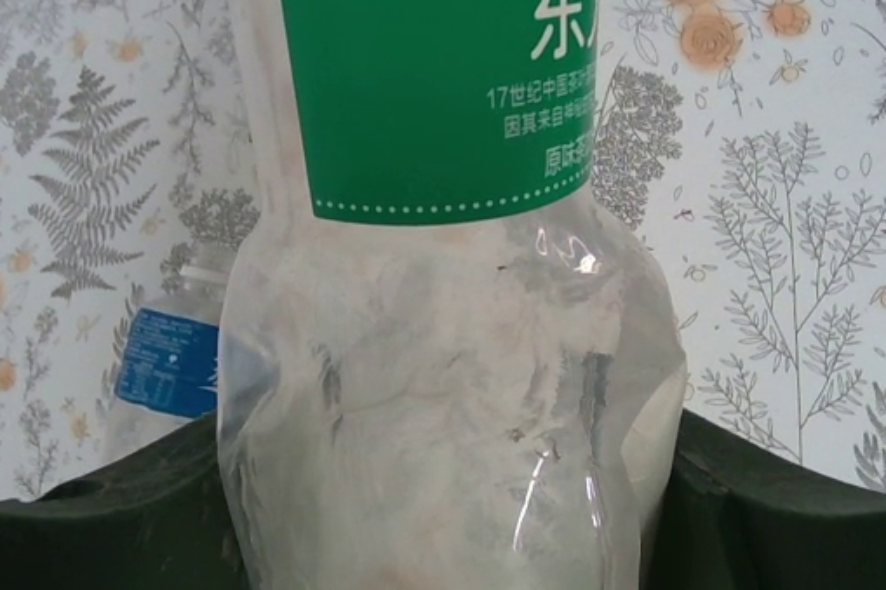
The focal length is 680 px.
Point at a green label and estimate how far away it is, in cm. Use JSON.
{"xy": [443, 39], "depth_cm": 6.0}
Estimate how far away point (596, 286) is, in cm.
8.0
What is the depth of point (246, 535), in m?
0.08
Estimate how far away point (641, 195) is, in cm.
34.5
